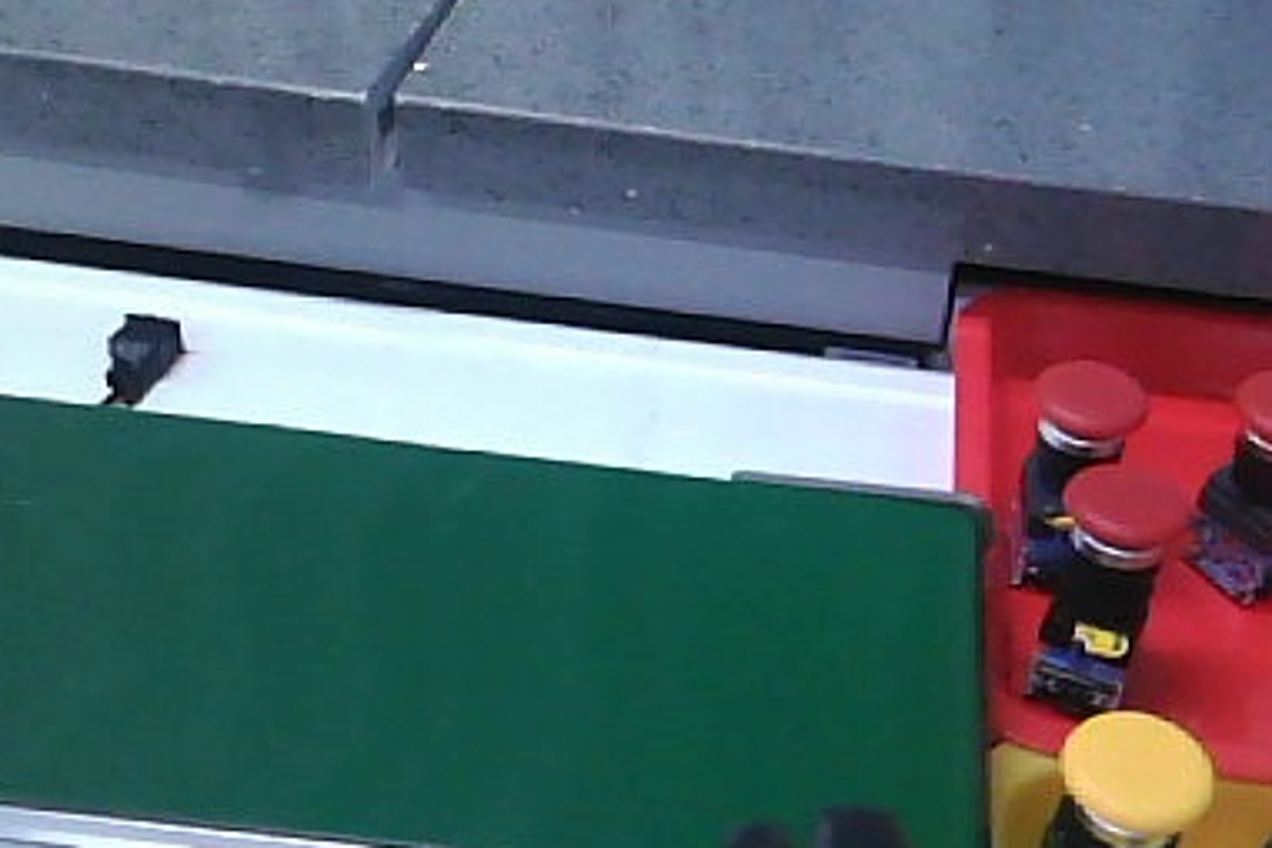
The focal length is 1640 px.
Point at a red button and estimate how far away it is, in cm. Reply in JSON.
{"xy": [1090, 402], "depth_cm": 53.0}
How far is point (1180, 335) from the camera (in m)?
0.649
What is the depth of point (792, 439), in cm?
63.2
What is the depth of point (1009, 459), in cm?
61.5
